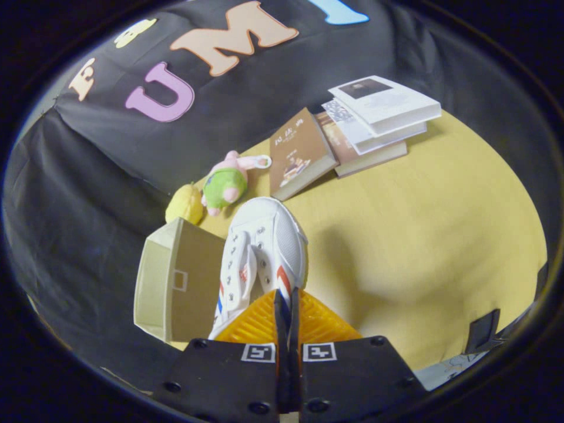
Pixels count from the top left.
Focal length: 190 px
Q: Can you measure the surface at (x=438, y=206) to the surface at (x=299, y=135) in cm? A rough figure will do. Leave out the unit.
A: 37
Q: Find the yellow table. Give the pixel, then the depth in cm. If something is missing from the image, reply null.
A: (x=425, y=235), 24 cm
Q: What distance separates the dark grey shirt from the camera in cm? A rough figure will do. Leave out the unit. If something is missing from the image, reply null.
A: null
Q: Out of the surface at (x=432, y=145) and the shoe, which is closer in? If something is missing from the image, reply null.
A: shoe
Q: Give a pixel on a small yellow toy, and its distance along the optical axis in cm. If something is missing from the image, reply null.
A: (x=185, y=204), 59 cm
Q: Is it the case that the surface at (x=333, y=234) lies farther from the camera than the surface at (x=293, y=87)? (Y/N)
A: N
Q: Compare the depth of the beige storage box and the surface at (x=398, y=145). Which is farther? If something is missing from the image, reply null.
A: surface at (x=398, y=145)
